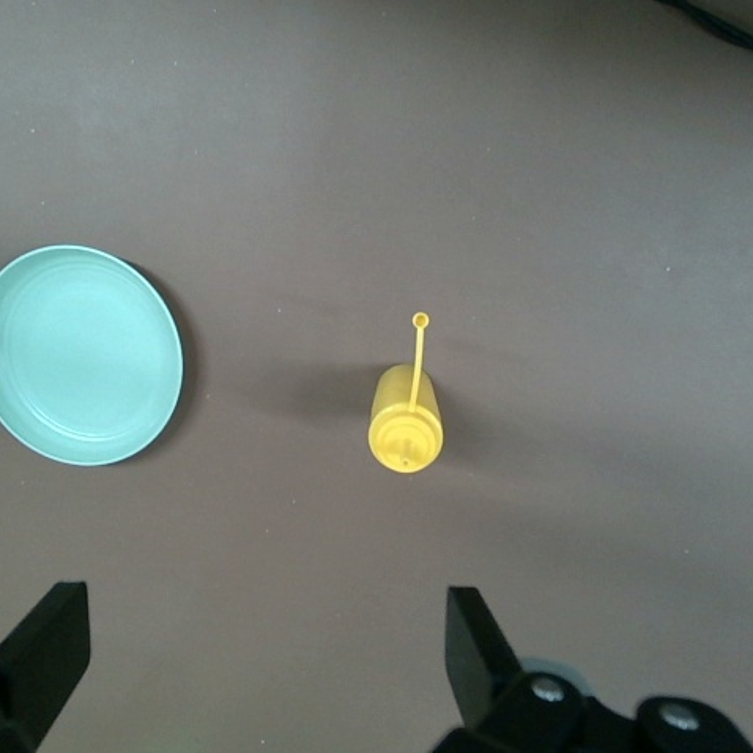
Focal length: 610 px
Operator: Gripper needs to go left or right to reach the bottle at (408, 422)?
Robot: right
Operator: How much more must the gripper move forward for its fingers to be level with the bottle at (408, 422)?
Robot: 8.5 in
